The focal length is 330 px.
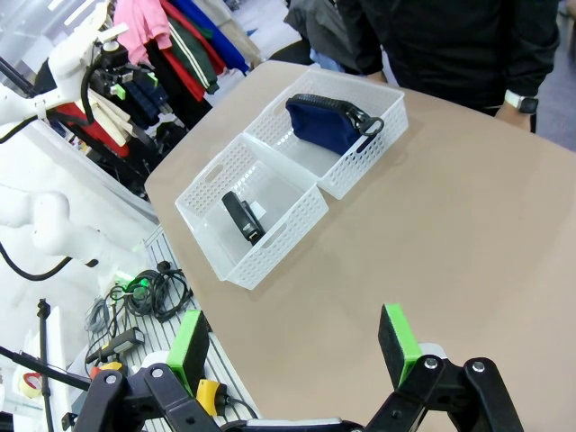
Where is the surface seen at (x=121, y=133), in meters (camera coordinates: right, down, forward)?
(-1.051, -0.558, 1.826)

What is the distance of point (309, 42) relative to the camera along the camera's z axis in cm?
213.3

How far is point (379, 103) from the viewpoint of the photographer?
563mm

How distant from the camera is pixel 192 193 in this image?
2.285ft

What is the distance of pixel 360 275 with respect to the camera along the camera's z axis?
0.46 m

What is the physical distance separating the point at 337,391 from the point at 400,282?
0.17m

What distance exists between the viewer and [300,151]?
2.204 ft

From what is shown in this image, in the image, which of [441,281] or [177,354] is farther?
[441,281]

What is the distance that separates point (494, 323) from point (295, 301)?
288 mm

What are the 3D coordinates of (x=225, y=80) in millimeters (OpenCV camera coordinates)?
(-593, -1330, 2837)

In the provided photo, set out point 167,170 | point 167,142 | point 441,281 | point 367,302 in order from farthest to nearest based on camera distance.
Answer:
point 167,142
point 167,170
point 367,302
point 441,281

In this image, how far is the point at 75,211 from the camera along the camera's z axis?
1.67m

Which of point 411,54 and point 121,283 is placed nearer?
point 411,54

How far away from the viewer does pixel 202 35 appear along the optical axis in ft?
5.62

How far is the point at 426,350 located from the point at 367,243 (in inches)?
15.07

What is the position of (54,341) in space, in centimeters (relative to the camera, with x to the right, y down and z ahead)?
(-88.2, 45.0, 94.6)

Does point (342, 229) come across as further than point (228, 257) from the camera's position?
No

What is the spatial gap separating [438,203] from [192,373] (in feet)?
1.42

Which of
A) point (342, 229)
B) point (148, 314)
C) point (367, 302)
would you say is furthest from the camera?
point (148, 314)

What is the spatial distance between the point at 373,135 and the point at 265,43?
159.02 inches

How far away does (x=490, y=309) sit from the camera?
0.33 m

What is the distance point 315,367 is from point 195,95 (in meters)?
1.87

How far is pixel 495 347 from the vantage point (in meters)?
0.31
